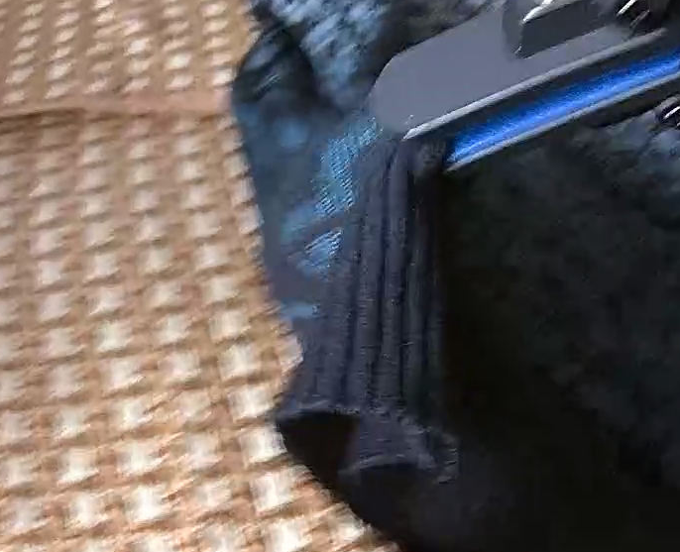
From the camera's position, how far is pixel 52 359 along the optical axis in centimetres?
20.8

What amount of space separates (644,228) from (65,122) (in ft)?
0.746

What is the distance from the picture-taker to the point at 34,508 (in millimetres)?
177

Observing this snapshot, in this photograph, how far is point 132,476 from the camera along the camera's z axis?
0.189m

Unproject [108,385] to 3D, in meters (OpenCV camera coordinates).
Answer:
(-0.067, 0.031, 0.205)

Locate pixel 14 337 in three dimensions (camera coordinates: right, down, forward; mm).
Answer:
(-99, 17, 211)

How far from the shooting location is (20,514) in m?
0.175

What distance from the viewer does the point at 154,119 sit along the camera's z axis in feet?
0.929

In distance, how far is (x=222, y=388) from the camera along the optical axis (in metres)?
0.210

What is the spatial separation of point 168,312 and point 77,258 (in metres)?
0.039

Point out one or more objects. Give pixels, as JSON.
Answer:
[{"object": "dark navy patterned knit sweater", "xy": [625, 282]}]

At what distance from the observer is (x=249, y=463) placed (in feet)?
0.645

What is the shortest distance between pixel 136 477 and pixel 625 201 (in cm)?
20.4

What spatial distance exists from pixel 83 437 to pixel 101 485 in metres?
0.016

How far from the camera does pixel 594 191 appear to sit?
0.890ft
